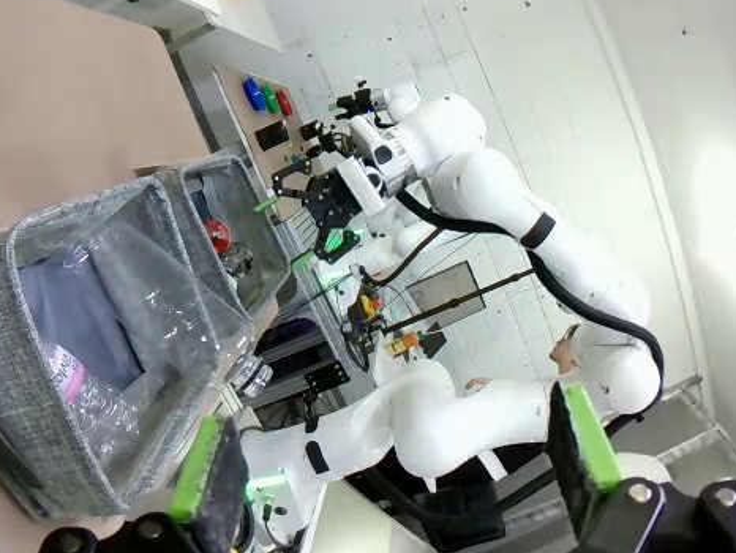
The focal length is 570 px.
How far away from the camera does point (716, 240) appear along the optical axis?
9.113ft

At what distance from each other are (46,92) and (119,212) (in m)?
0.191

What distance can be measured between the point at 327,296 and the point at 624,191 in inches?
88.68

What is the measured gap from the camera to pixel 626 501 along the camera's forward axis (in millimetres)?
91

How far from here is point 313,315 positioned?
203.8cm

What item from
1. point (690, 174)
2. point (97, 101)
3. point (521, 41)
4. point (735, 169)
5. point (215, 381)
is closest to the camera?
point (215, 381)

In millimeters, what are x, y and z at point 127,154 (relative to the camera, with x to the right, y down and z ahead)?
(-330, -166, 726)

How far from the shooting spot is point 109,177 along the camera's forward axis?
2.181 ft

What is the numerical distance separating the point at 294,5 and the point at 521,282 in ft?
7.117

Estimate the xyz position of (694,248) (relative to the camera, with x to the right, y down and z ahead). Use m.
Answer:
(1.973, -0.157, 3.085)

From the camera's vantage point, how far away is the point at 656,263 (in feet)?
11.198

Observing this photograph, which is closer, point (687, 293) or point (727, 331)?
point (727, 331)

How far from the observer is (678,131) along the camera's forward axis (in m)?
2.700

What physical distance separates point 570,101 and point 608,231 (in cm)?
85.0

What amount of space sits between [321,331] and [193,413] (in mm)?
1672

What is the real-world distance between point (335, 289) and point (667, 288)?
2.530 meters

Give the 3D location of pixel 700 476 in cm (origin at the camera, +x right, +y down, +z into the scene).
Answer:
(214.0, 130.2, 311.6)

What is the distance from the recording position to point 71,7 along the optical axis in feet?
2.241

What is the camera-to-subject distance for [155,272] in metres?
0.584

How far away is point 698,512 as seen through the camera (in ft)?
0.293

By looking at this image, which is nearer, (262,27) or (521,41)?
(262,27)

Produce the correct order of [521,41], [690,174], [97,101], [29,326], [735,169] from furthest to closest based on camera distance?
[521,41] → [690,174] → [735,169] → [97,101] → [29,326]
